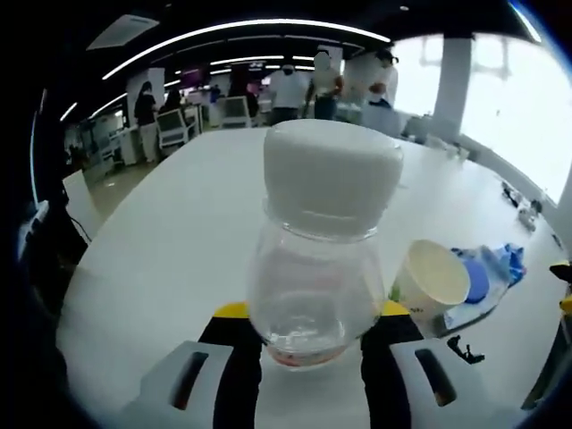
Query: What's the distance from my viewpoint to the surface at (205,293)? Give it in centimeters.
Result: 18.3 centimeters
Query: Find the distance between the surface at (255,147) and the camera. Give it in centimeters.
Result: 58.1 centimeters
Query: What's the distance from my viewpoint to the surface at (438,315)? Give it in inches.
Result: 4.9 inches
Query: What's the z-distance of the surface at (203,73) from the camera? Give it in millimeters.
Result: 2028 millimeters
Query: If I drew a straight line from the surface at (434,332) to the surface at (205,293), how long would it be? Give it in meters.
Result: 0.268 meters
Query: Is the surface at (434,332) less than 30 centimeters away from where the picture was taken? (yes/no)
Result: yes
